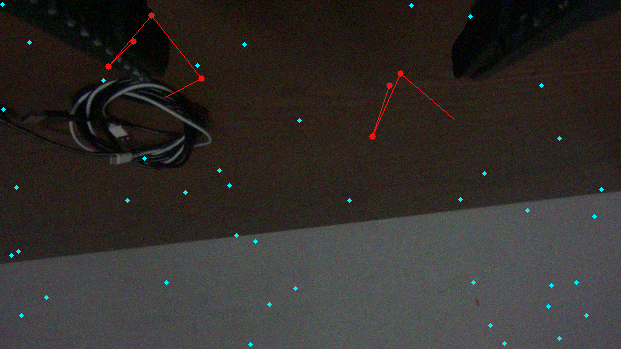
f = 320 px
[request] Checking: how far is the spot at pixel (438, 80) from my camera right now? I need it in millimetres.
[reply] 321
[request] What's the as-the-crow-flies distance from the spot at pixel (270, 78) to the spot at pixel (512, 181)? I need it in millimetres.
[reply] 450
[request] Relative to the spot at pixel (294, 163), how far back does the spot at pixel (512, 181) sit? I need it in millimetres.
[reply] 97
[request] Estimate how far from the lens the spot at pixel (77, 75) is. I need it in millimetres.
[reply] 279
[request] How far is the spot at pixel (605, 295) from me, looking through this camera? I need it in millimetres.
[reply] 506
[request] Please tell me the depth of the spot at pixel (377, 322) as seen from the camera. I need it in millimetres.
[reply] 517
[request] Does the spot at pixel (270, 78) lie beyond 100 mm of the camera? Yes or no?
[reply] yes
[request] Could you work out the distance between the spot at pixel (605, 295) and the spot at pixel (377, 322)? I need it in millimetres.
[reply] 368
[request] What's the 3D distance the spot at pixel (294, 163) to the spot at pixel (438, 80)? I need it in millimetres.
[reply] 203
